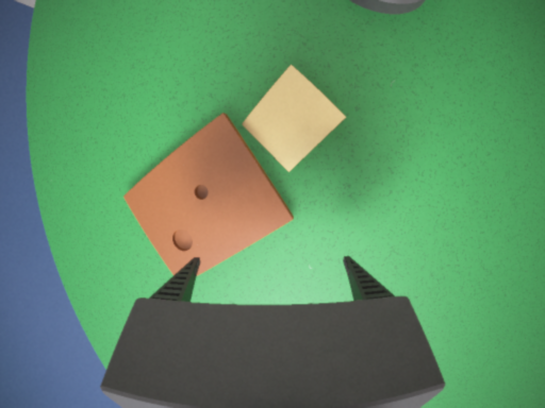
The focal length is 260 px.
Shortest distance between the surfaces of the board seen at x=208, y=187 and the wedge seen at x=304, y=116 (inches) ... 0.2 inches
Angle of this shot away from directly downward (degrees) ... 13 deg
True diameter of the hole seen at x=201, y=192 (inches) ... 0.4 inches
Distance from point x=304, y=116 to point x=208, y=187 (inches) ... 3.3 inches
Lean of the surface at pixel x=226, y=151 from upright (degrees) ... 90 deg
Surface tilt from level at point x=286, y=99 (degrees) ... 22 deg
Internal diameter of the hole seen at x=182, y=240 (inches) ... 0.7 inches
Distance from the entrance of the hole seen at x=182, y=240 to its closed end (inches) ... 0.2 inches
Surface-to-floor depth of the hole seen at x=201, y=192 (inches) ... 0.2 inches
